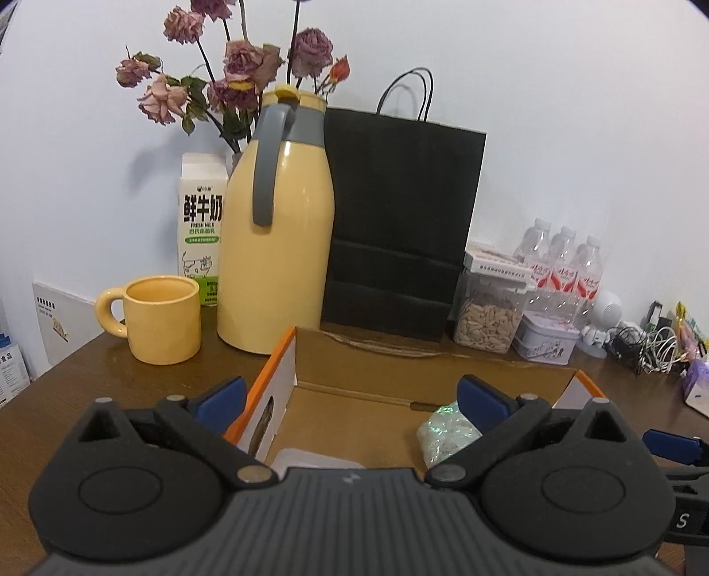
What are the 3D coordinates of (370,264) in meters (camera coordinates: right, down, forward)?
(0.027, -0.047, 0.488)

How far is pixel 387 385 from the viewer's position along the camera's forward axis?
1.086ft

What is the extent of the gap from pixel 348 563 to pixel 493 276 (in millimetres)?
441

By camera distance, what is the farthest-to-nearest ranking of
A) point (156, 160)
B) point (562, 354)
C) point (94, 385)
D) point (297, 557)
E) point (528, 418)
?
1. point (156, 160)
2. point (562, 354)
3. point (94, 385)
4. point (528, 418)
5. point (297, 557)

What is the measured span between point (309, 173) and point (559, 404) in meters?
0.393

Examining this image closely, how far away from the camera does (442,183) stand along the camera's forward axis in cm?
43.9

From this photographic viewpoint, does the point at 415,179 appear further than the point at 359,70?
No

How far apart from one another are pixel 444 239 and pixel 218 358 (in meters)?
0.344

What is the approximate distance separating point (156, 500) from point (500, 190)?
2.033ft

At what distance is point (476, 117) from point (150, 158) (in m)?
0.663

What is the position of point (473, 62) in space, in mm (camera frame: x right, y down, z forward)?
(219, -423, 458)

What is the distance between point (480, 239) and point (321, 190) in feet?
1.120

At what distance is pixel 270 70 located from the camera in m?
0.346

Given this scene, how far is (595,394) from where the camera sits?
0.268 meters

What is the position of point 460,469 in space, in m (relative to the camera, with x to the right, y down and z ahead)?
(0.023, 0.037, 0.061)

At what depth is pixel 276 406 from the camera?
0.263 metres

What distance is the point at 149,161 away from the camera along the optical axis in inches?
22.78

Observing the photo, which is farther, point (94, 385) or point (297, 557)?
point (94, 385)

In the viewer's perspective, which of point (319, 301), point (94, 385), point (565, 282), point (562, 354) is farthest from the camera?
point (565, 282)

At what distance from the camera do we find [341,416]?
0.305 m

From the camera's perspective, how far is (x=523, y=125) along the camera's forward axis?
1.596 ft

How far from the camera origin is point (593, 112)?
0.448 metres

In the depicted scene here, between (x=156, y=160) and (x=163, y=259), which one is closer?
(x=156, y=160)
